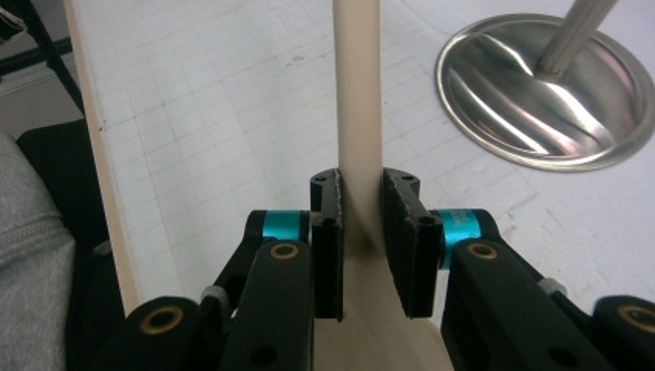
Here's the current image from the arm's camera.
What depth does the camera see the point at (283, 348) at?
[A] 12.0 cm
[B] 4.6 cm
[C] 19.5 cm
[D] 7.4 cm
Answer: B
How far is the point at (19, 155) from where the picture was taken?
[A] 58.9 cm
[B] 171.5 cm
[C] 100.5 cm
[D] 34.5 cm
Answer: D
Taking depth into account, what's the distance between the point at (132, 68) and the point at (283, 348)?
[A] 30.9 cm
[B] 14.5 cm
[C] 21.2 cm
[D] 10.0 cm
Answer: A
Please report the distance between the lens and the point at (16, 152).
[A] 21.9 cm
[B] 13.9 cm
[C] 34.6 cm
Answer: C
